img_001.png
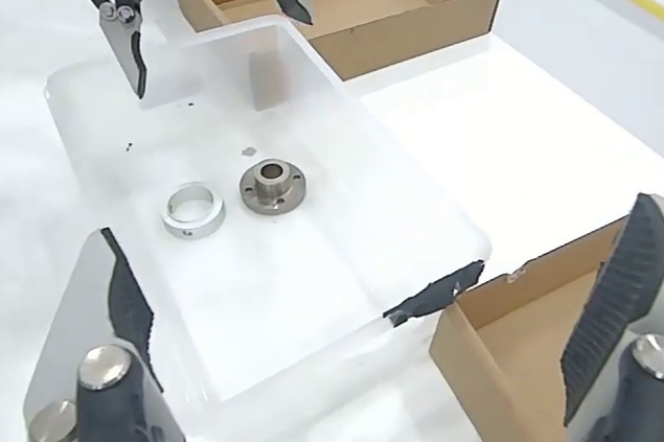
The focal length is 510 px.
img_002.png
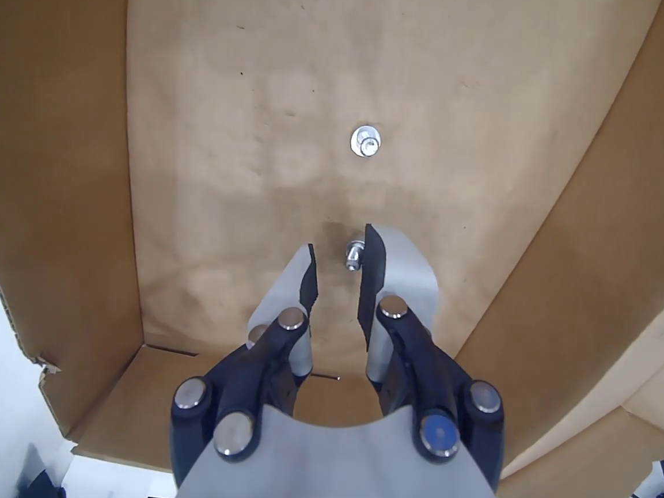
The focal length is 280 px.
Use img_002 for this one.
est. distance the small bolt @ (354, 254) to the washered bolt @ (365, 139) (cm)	5.6
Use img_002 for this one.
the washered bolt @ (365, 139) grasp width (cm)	1.4
